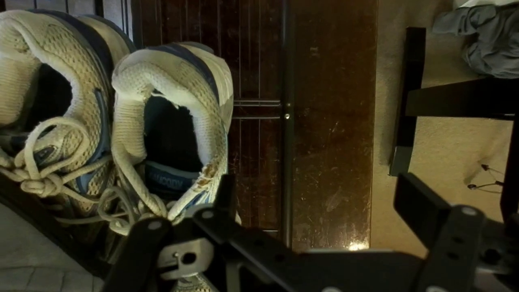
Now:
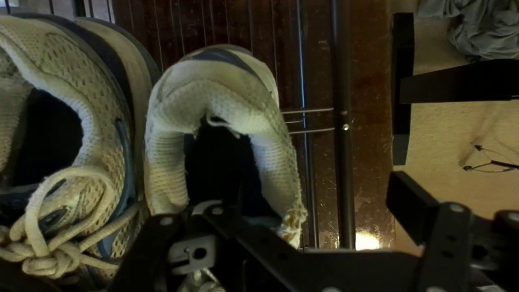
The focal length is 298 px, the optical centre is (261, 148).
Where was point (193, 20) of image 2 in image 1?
[199, 22]
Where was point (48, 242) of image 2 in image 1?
[40, 171]
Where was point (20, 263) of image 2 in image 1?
[20, 182]
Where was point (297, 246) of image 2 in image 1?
[211, 191]
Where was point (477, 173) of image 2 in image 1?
[482, 193]
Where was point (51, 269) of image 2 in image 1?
[40, 189]
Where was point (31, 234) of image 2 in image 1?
[28, 162]
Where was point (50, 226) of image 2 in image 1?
[42, 160]
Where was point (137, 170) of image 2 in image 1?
[111, 130]
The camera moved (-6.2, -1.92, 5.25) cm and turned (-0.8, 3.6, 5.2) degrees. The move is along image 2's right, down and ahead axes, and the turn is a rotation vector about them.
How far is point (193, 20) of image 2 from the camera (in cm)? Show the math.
In image 1: (199, 22)
Lens distortion: small
Corrected for the turn = (199, 22) rotated by (0.8, -3.6, -5.2) degrees = (167, 22)
Shift in x = 167 - 193 = -26 px
Pixels from centre = 167 - 261 = -94 px
Depth = (focal length * move right - pixels from centre * move ahead) / shift = (298 * (-6.2) - (-94) * 5.25) / (-26) = (-1847.6 - (-493.5)) / (-26) = -1354.1 / (-26) = 52.1 cm
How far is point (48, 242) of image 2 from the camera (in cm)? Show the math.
In image 1: (40, 171)
Lens distortion: small
Corrected for the turn = (40, 171) rotated by (0.8, -3.6, -5.2) degrees = (13, 190)
Shift in y = 190 - 242 = -52 px
Pixels from centre = 190 - 148 = 42 px
Depth = (focal length * move down - pixels from centre * move ahead) / shift = (298 * (-1.92) - 42 * 5.25) / (-52) = (-572.16 - 220.5) / (-52) = -792.66 / (-52) = 15.2 cm
